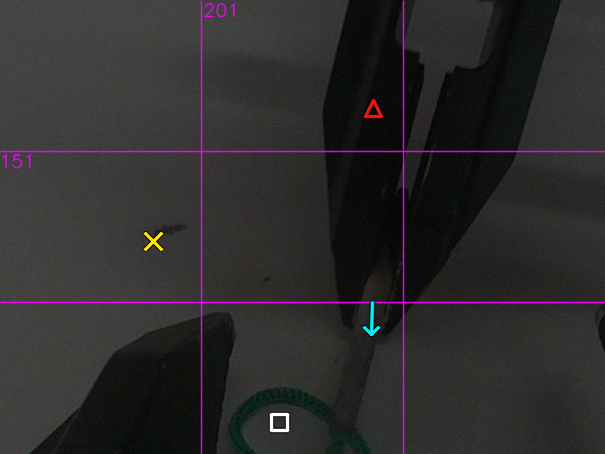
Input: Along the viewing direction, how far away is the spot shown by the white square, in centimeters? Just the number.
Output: 10.7
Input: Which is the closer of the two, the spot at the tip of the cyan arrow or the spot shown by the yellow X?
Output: spot at the tip of the cyan arrow
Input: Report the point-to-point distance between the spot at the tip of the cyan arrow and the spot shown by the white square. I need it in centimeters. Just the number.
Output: 2.2
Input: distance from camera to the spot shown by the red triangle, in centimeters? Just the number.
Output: 10.1
